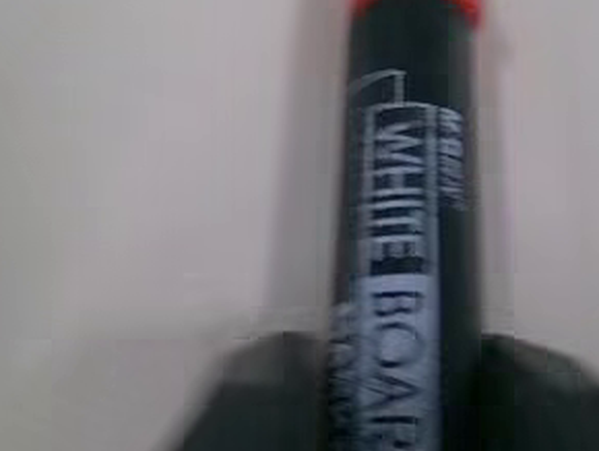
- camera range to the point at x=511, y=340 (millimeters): 89
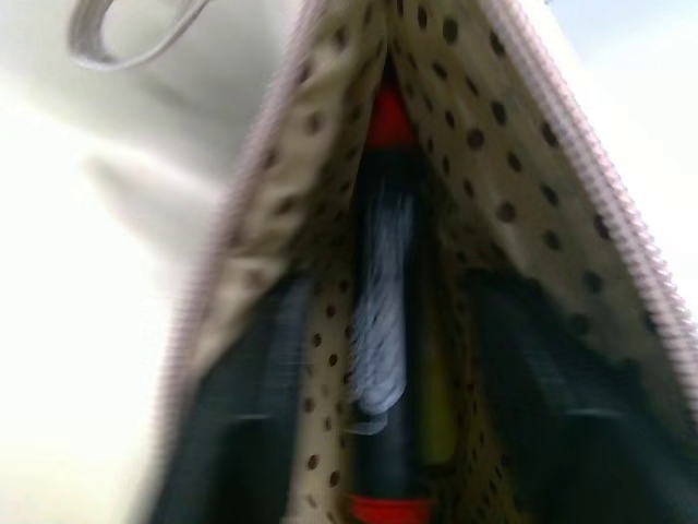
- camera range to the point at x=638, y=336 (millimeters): 65
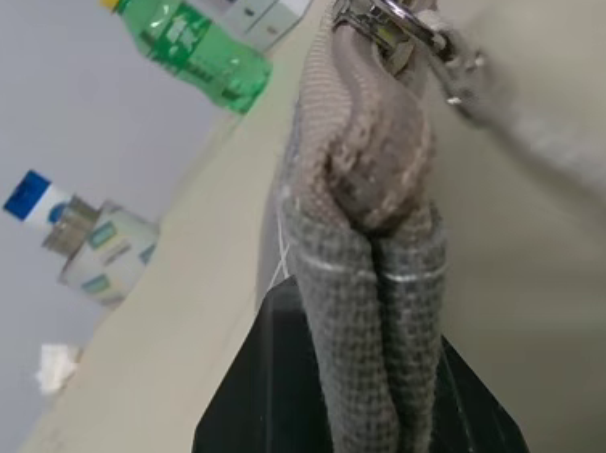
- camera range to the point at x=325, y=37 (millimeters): 82
